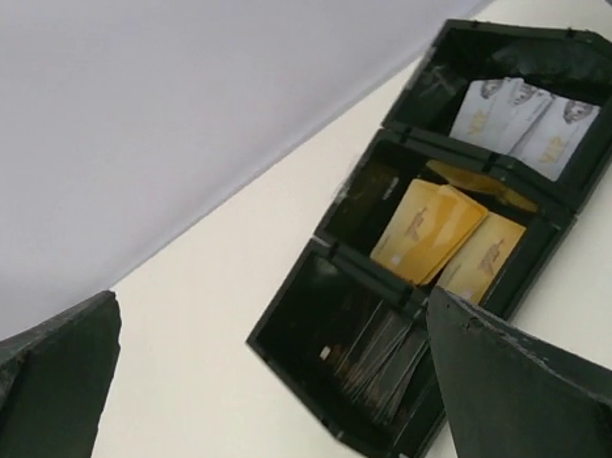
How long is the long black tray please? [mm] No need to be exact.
About 364 millimeters.
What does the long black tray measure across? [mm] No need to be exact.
About 183 millimeters.
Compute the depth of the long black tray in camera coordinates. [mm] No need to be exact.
About 485 millimeters.
